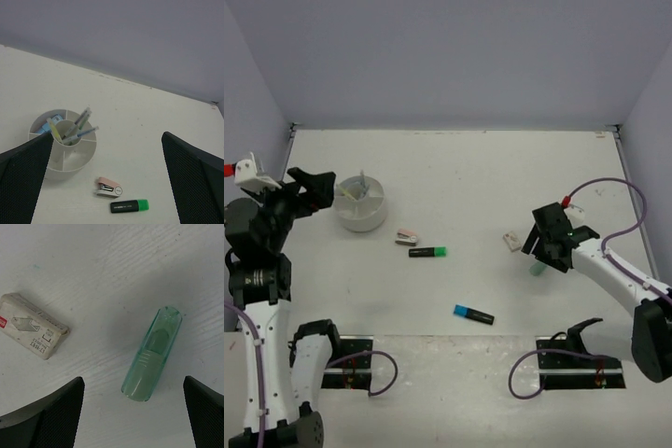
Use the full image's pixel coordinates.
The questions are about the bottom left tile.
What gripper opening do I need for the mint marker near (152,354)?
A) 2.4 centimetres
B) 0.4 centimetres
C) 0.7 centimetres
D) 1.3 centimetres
A) 2.4 centimetres

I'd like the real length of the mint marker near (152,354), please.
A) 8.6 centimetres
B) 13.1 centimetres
A) 8.6 centimetres

